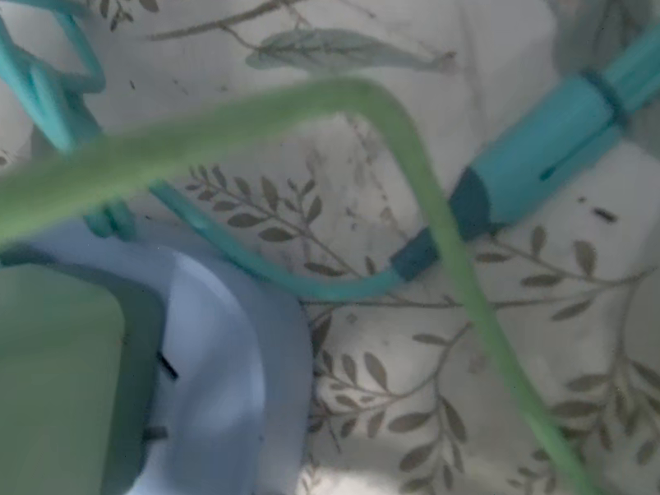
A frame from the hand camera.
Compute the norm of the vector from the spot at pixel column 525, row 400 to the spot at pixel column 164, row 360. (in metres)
0.067 m

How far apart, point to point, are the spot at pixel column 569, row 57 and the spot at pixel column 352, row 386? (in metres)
0.069 m

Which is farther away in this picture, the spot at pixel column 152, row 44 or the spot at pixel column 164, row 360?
the spot at pixel column 152, row 44

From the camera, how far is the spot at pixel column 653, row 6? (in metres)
0.105 m

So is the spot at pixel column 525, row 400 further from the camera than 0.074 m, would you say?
yes

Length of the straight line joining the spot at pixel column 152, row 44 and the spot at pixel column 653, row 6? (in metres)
0.100 m

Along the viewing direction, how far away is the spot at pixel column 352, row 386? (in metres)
0.122 m

